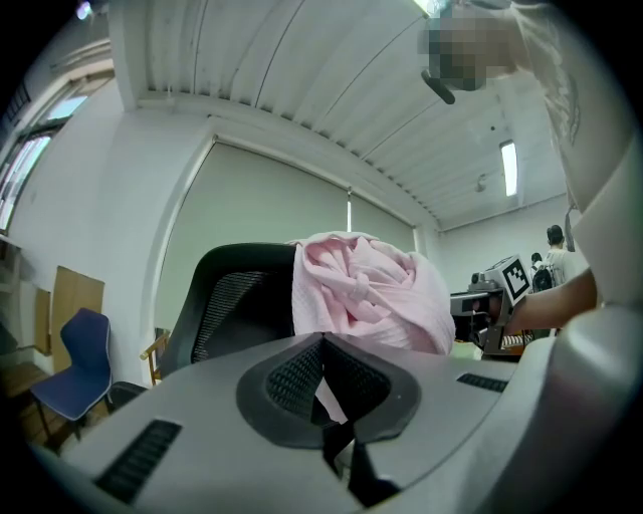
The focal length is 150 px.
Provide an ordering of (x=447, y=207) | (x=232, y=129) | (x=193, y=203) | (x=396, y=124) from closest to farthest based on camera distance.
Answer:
(x=193, y=203) → (x=232, y=129) → (x=396, y=124) → (x=447, y=207)

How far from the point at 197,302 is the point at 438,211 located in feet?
12.61

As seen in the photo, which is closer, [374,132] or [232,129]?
[232,129]

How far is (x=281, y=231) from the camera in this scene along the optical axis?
142.7 centimetres

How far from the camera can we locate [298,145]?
145.0 cm

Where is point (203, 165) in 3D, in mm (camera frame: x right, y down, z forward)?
(-1126, -891, 1096)

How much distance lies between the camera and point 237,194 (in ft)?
4.10

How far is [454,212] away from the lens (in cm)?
260.9

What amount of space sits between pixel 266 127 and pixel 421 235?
119.67 inches

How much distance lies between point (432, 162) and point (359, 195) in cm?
119.5

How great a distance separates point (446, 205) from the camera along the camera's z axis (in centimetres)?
246.6

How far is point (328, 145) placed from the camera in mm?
1581

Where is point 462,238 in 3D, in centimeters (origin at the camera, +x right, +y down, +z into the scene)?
(312.6, -43.7, 263.1)

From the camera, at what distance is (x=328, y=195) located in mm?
1803

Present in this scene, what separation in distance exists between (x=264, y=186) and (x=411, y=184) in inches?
89.22

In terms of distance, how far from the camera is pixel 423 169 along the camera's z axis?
1.81 meters

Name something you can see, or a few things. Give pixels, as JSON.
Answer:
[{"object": "pink garment", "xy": [371, 297]}]

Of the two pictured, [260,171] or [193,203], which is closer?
[193,203]
